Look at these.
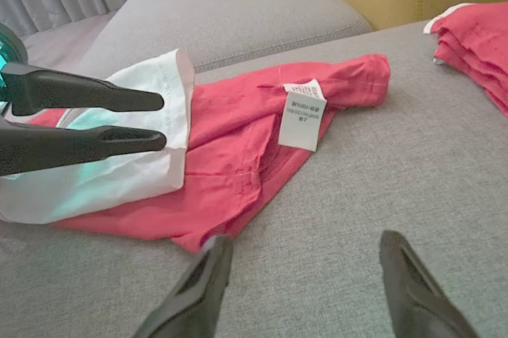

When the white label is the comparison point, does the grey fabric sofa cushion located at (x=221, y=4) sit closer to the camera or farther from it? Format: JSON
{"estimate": "farther"}
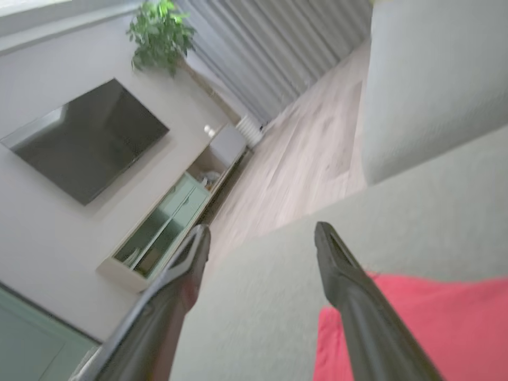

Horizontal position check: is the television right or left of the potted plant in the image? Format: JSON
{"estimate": "left"}
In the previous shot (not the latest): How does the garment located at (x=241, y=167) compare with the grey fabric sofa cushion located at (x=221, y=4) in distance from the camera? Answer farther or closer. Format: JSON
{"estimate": "closer"}
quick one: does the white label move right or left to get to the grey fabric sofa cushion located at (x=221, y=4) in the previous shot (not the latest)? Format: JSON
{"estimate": "left"}
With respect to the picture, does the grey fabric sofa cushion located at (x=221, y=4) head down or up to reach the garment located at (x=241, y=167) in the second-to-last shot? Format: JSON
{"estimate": "down"}
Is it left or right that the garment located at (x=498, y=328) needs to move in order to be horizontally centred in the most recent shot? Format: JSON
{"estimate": "left"}
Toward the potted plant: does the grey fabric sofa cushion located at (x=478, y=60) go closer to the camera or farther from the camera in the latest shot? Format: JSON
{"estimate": "farther"}
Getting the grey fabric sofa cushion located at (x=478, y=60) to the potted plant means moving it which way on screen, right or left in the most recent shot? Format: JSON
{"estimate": "left"}
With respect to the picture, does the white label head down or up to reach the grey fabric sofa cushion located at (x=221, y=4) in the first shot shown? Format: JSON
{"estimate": "up"}
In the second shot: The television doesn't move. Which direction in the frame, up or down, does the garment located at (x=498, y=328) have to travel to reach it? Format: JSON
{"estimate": "up"}
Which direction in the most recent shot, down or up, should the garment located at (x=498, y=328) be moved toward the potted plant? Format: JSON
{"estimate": "up"}
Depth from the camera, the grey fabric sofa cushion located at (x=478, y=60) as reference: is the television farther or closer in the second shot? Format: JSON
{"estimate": "farther"}
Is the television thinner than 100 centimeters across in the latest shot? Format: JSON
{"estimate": true}
